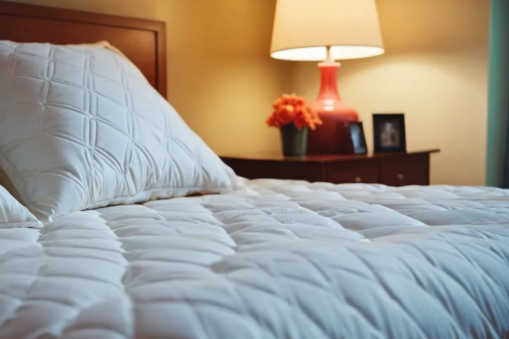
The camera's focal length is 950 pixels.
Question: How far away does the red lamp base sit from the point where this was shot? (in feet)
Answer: 9.7 feet.

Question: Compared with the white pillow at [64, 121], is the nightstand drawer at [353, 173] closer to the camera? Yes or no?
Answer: No.

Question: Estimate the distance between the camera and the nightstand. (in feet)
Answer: 9.0 feet.

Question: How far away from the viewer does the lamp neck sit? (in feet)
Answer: 9.9 feet.

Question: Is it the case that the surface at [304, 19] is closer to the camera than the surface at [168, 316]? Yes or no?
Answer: No.

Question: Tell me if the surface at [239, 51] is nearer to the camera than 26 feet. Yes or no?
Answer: Yes.

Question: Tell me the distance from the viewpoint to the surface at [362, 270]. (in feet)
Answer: 5.3 feet.

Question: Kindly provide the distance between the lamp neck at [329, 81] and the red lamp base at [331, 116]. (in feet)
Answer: 0.4 feet.

